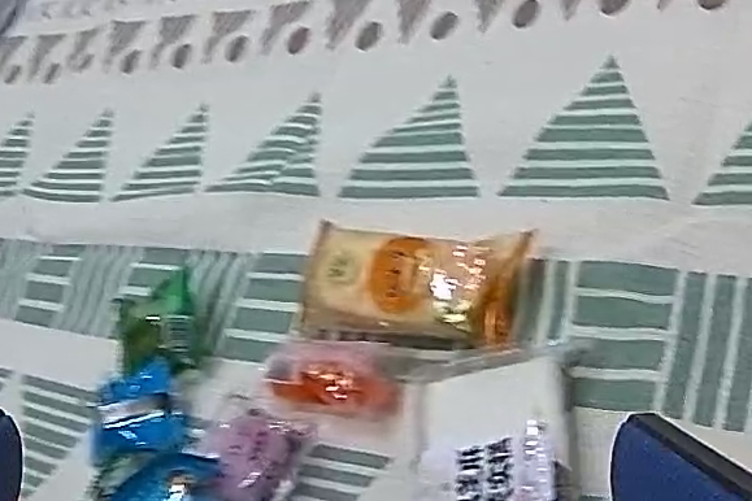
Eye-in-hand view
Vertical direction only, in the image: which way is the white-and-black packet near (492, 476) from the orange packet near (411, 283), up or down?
down

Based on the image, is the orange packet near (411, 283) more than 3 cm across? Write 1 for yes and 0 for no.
1

